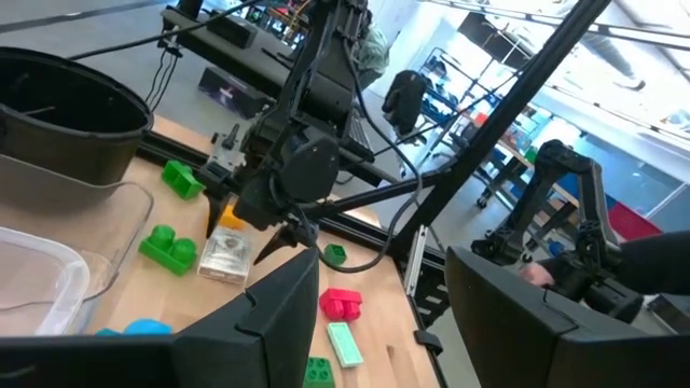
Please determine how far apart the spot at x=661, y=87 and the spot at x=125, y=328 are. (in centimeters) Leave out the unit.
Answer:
578.9
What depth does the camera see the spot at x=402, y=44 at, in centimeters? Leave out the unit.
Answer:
487.3
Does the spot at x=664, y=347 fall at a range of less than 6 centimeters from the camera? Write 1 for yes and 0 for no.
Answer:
1
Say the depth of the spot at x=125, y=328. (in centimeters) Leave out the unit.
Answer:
35.8
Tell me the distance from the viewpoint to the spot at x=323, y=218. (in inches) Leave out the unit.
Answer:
28.9
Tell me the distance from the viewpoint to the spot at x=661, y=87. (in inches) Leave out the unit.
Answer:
166.1
